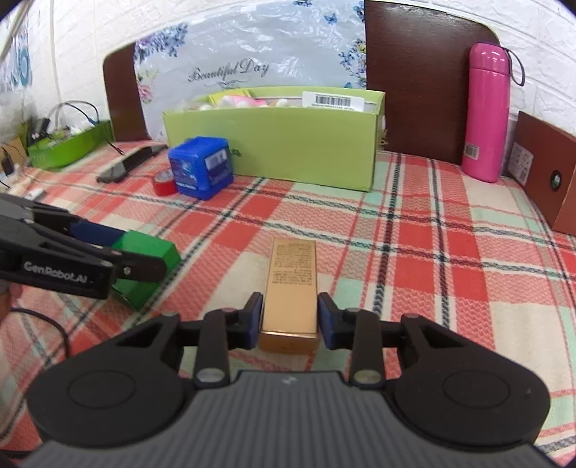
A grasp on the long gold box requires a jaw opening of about 1.1in.
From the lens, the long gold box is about 5.4in away.
